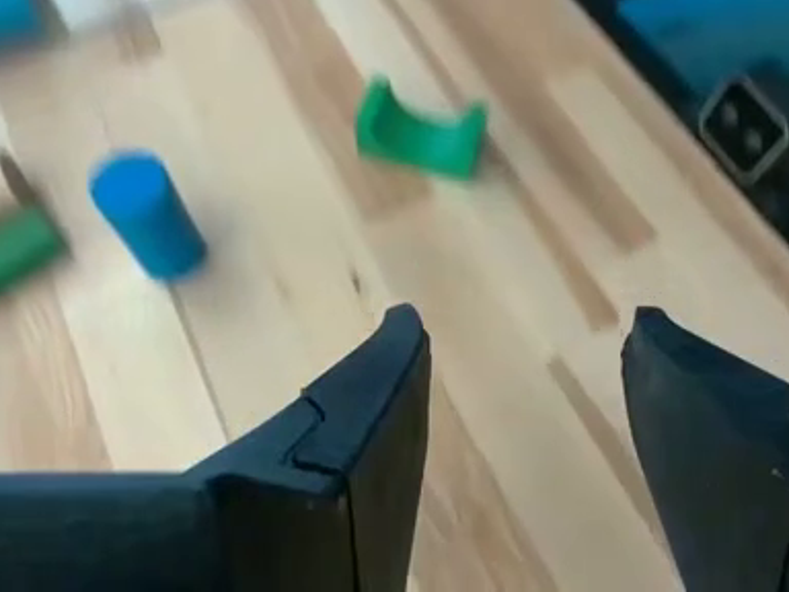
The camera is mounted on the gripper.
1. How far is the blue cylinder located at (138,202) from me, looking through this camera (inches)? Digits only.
10.0
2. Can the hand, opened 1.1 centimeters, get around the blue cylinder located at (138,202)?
no
